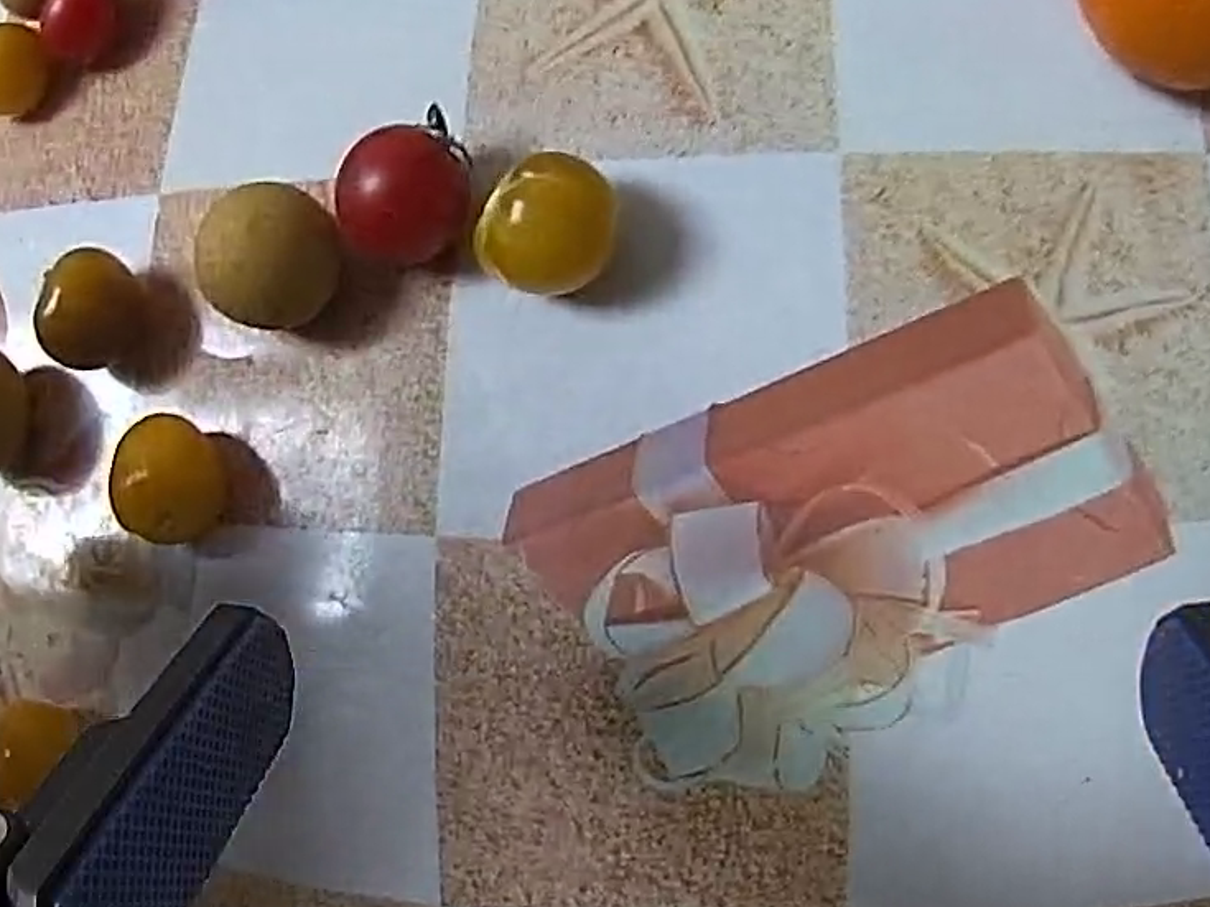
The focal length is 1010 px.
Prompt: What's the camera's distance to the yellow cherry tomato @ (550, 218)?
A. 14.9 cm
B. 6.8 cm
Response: A

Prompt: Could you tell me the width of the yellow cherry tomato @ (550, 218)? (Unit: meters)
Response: 0.021 m

